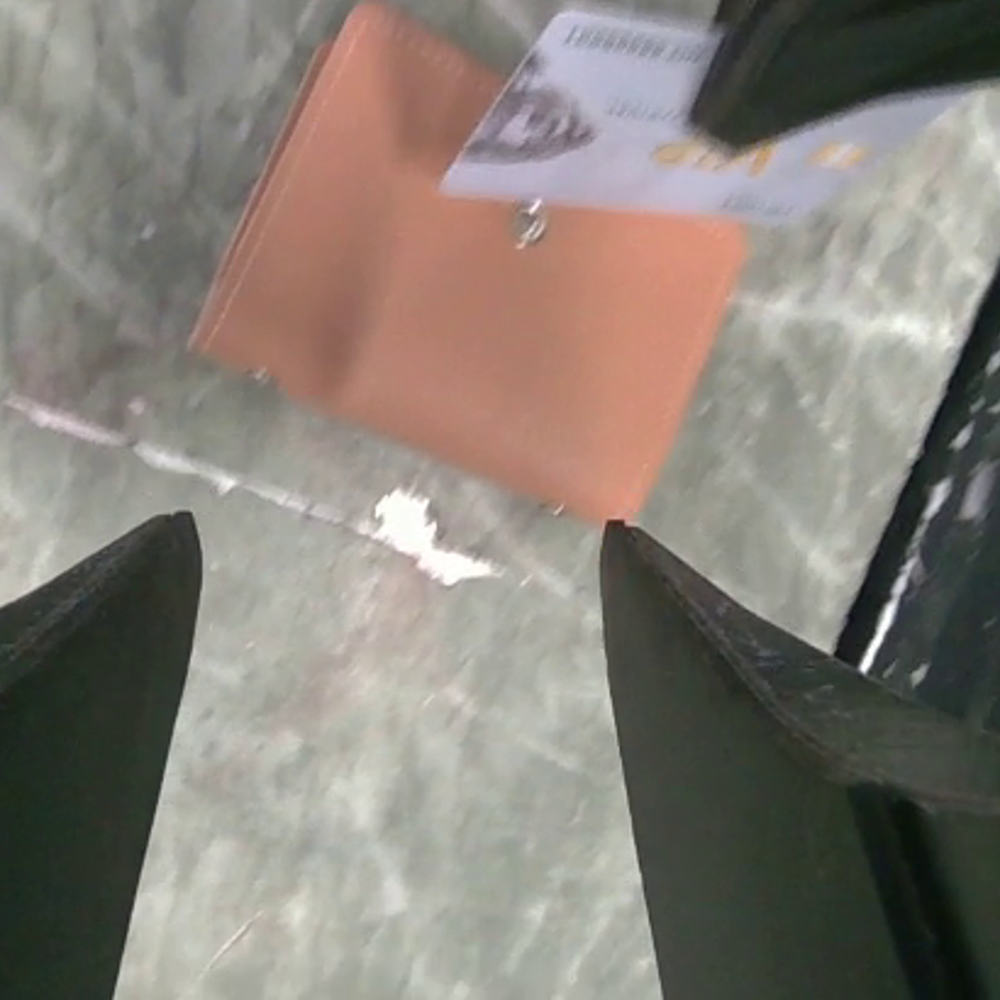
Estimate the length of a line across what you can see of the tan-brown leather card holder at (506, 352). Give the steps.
Real span ≈ 10.6 cm
Opposite edges: (269, 170), (701, 368)
Span in the image = sqrt((701 - 269)^2 + (368 - 170)^2) = 475 px
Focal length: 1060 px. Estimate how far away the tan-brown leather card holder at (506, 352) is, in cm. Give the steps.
Distance = focal length * real span / span in the image = 1060 * 10.6 / 475 = 23.7 cm
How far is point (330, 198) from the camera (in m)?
0.21
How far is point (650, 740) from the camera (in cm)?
11.6
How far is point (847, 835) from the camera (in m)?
0.06
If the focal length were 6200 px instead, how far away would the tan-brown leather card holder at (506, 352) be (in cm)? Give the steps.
Distance = focal length * real span / span in the image = 6200 * 10.6 / 475 = 138.4 cm
